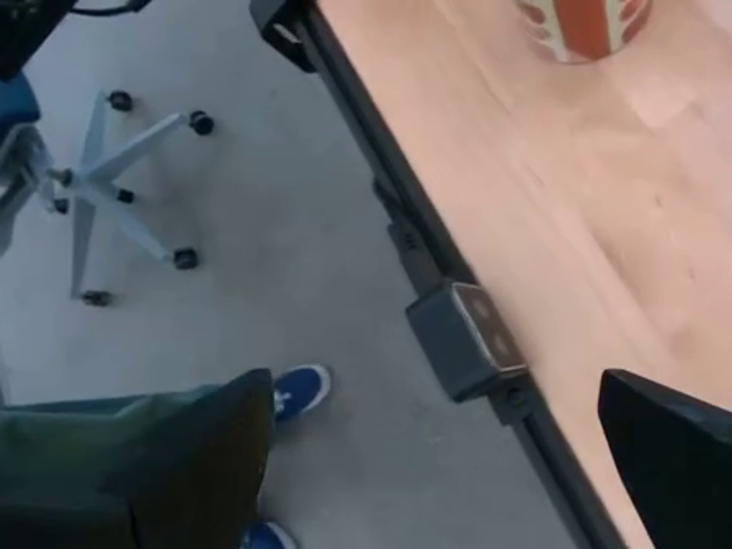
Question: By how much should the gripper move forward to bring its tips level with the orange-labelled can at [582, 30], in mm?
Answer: 160 millimeters

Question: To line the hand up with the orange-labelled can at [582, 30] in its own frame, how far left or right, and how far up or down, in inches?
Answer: 2.8 inches right, then 3.3 inches up

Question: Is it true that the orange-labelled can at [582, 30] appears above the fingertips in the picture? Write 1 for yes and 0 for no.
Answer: 1

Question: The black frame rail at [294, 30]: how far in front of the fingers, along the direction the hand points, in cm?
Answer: 28.2 centimeters

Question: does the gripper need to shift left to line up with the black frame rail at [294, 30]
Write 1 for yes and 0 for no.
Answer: 1

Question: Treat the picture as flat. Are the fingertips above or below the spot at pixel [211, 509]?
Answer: above

